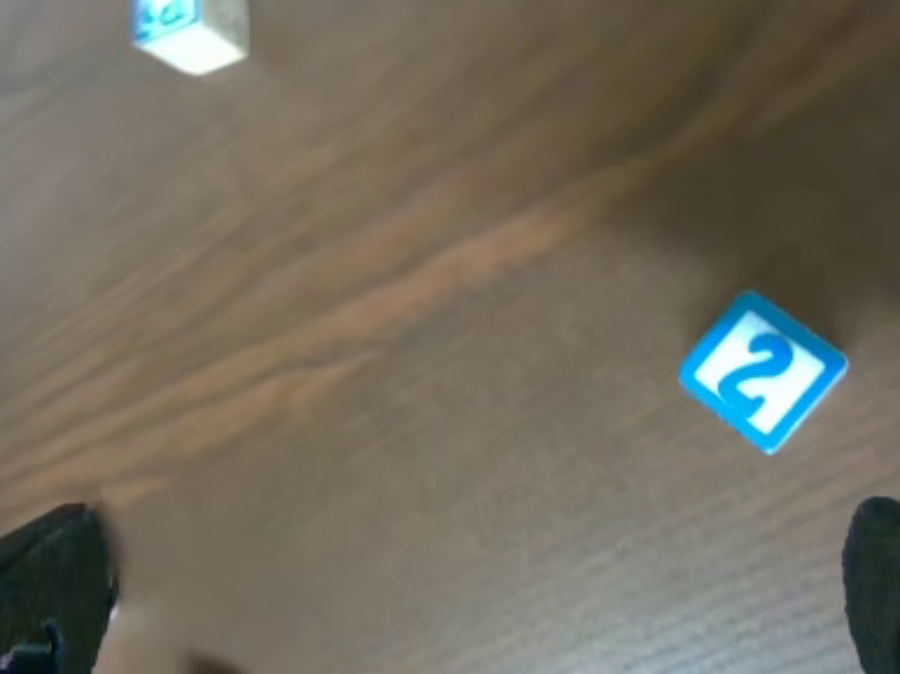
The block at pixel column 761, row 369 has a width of 1.1 inches.
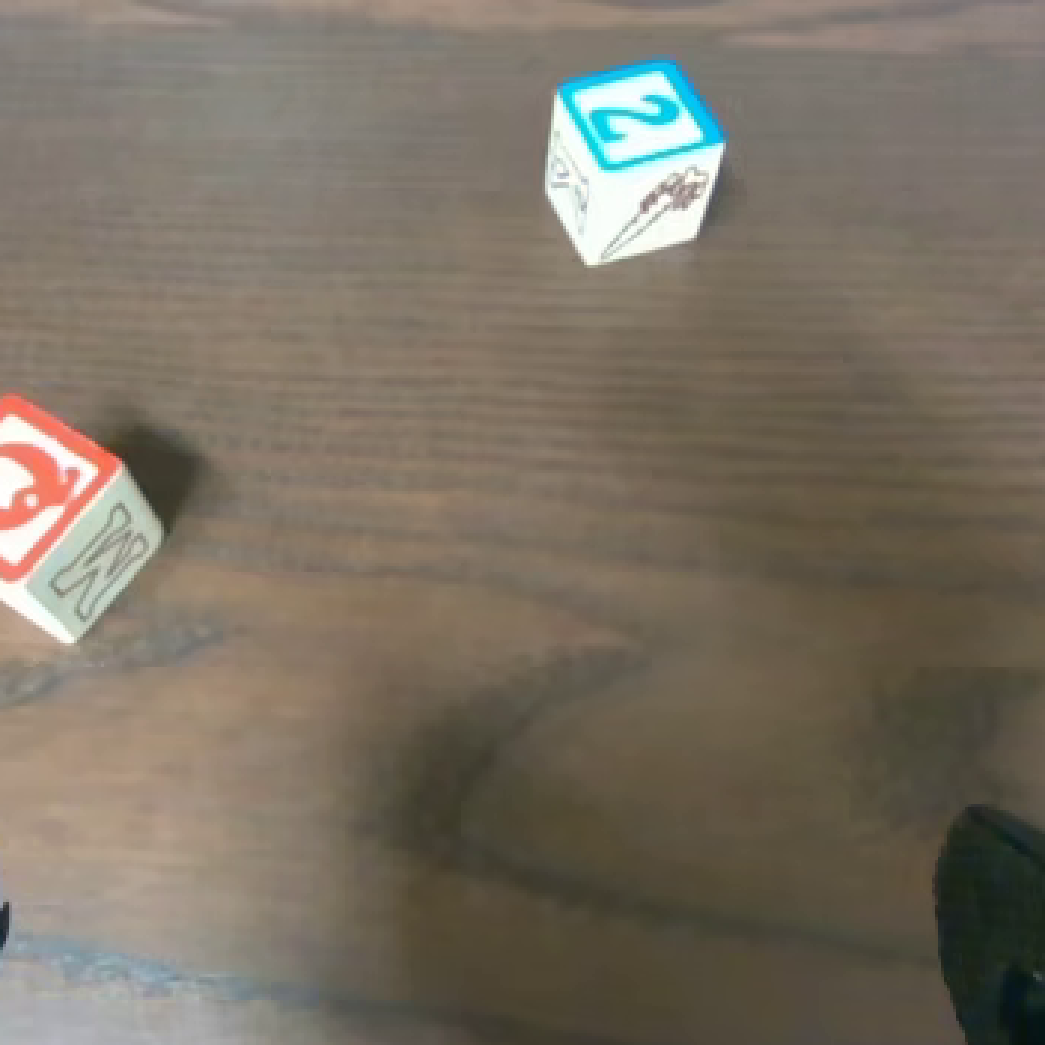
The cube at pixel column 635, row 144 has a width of 1.7 inches.
